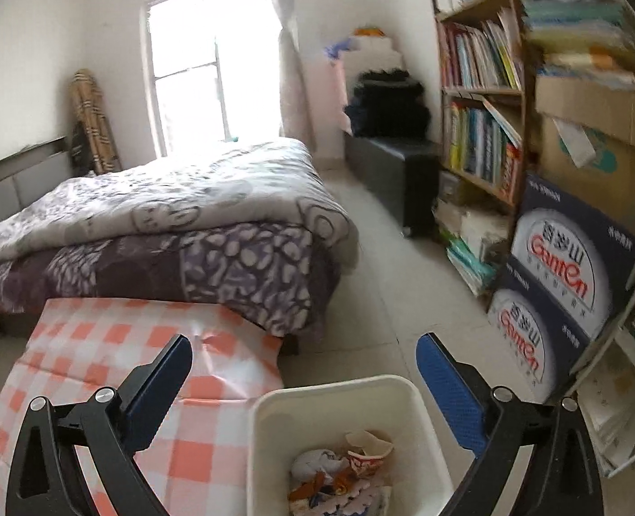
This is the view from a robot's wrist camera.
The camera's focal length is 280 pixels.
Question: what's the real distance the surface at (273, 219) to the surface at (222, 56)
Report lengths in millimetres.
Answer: about 2307 mm

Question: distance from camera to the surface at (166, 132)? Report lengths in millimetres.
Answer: about 2195 mm

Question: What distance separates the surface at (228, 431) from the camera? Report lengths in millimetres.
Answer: about 279 mm

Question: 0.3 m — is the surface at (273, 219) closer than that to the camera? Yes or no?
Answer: no

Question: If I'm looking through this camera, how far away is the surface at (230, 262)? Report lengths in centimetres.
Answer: about 52.3 cm

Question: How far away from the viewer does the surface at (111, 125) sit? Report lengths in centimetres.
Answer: about 195.3 cm

